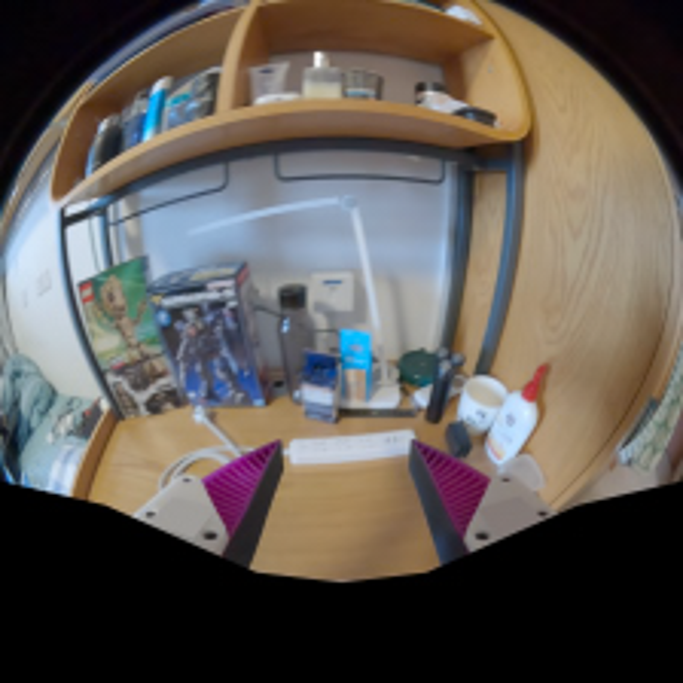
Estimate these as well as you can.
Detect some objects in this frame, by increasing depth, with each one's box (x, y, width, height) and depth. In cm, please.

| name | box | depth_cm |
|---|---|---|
| white power strip | [134, 476, 95, 79] | 7.1 |
| white glue bottle | [485, 366, 64, 101] | 34.7 |
| robot model kit box | [79, 256, 107, 162] | 41.4 |
| robot model kit box | [149, 262, 122, 147] | 42.5 |
| white power strip | [290, 430, 125, 33] | 43.9 |
| white mug | [457, 375, 52, 61] | 46.3 |
| blue box | [338, 329, 34, 73] | 47.7 |
| dark water bottle | [277, 284, 37, 118] | 48.5 |
| white desk lamp | [189, 195, 210, 214] | 56.2 |
| dark green round object | [399, 348, 37, 39] | 61.4 |

